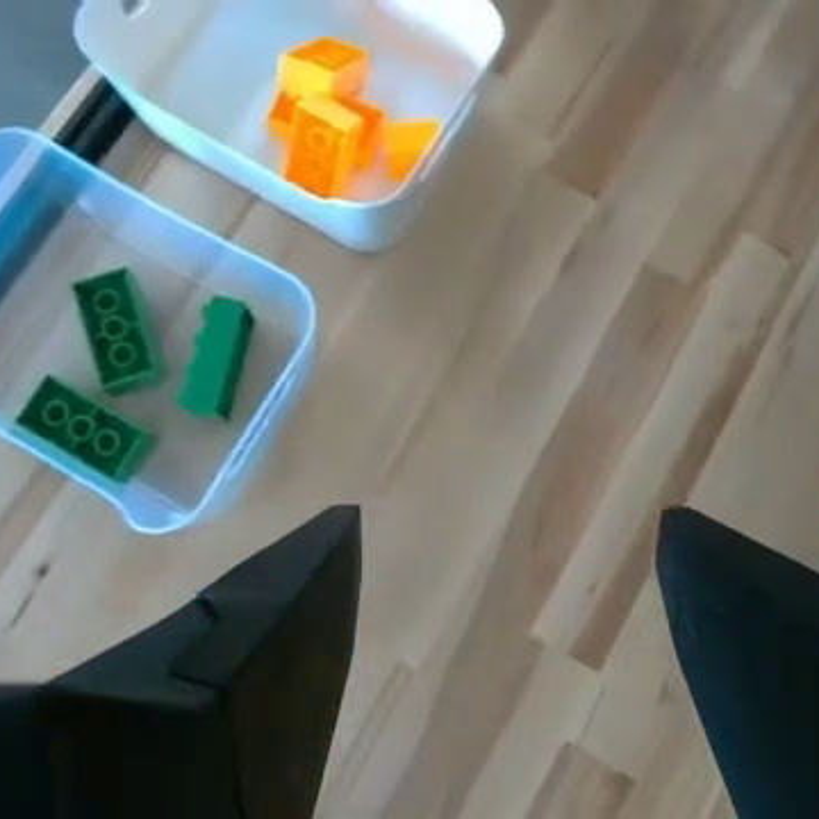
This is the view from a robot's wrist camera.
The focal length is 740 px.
Q: How far forward, along the gripper's axis, is the yellow-orange block @ (326,135) from the tips of the jaws, in m?
A: 0.328
Q: How far forward, along the gripper's axis, is the green block @ (64,417) from the tips of the jaws, in m?
A: 0.273
Q: how far sideways is the yellow-orange block @ (326,135) from the tool tip
I need it in m.
A: left 0.081
Q: How far must the arm move sideways so the gripper is aligned with the green block @ (64,417), in m?
A: left 0.221
